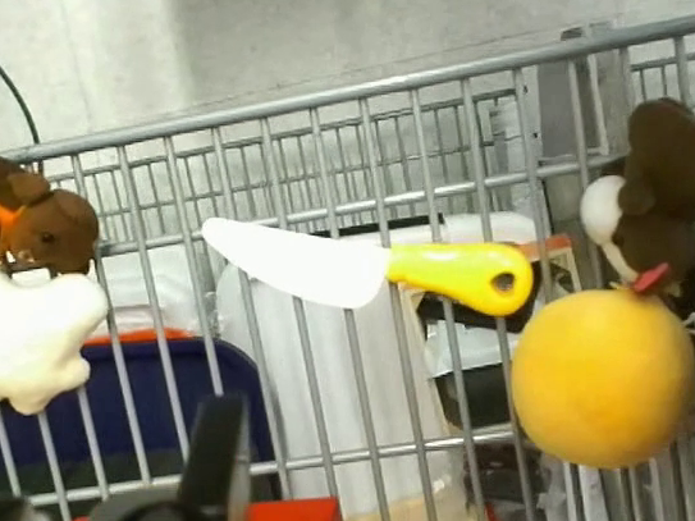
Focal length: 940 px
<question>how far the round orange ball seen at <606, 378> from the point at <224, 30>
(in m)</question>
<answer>0.855 m</answer>
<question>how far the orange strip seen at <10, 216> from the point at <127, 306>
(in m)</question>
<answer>0.446 m</answer>
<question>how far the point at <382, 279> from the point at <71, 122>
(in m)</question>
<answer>0.826 m</answer>
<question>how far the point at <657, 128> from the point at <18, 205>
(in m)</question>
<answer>0.236 m</answer>
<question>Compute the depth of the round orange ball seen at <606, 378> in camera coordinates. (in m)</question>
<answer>0.319 m</answer>
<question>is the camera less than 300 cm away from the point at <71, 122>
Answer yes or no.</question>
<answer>Yes</answer>
